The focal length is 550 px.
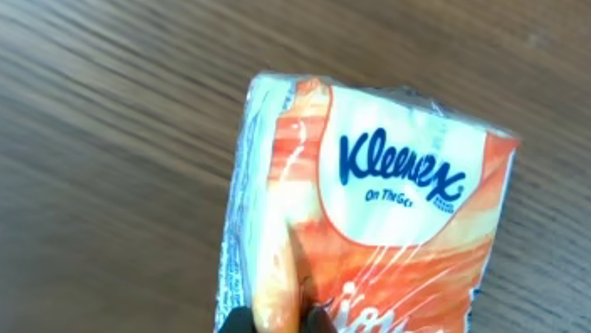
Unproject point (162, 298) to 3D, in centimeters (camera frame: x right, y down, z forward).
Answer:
(-3.3, 3.3, 13.6)

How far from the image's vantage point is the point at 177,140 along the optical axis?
0.425 ft

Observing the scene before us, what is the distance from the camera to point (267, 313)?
85 millimetres

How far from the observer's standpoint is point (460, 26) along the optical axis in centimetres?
13.0

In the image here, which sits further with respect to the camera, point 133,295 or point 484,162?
point 133,295

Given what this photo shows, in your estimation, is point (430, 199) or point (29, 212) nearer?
point (430, 199)

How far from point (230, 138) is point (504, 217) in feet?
0.233

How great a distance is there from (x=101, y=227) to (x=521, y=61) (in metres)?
0.110

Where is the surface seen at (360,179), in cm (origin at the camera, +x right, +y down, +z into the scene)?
(1.0, 0.2, 8.8)

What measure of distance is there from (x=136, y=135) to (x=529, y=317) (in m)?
0.109

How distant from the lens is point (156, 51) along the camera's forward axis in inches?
4.95

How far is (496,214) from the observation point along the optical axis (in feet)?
0.317

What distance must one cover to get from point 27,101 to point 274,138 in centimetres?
7.1

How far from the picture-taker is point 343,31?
12.8 centimetres

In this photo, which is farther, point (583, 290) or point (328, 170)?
point (583, 290)

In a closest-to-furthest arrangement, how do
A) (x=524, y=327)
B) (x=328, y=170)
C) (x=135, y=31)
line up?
(x=328, y=170) → (x=135, y=31) → (x=524, y=327)

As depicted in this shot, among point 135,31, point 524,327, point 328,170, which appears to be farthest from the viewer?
point 524,327

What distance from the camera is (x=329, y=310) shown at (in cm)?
9.0

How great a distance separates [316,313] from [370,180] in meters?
0.023

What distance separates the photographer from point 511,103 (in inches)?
5.27

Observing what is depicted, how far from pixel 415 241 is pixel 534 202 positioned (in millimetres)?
62

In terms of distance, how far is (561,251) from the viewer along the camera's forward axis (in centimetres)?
14.2

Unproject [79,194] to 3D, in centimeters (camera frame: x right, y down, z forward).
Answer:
(-5.2, 0.7, 13.0)
